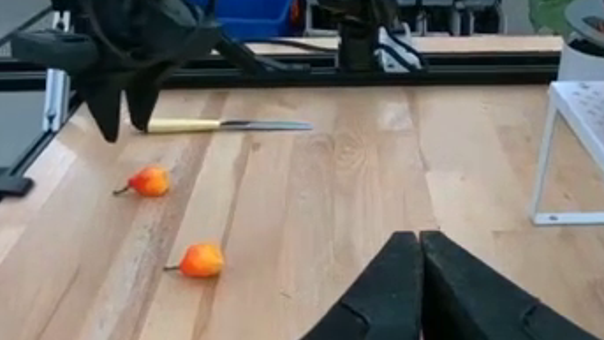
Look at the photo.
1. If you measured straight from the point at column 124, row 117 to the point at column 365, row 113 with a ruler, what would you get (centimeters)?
About 29.2 cm.
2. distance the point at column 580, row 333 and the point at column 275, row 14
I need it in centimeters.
I'd say 233.7 cm.
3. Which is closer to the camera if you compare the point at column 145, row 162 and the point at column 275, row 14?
The point at column 145, row 162.
